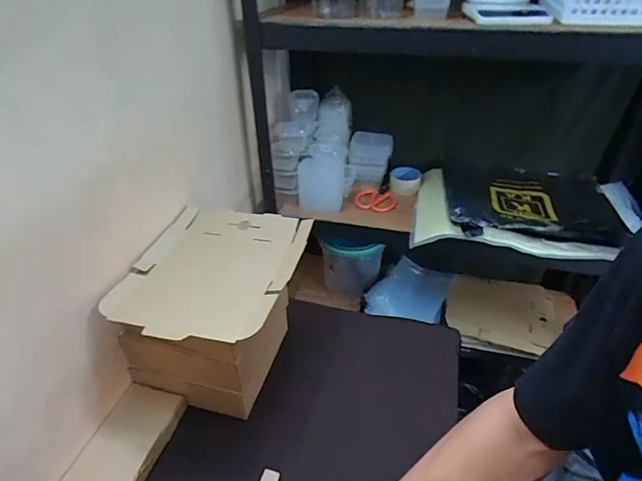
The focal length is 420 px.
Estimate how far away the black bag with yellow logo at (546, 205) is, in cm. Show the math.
Opposite edges: (446, 195), (618, 214)
Real size ≈ 43.6 cm
Size in pixels = √((618 − 446)² + (214 − 195)²) = 173 px
Depth = focal length × real size ÷ size in pixels = 420 × 43.6 ÷ 173 = 105.8 cm
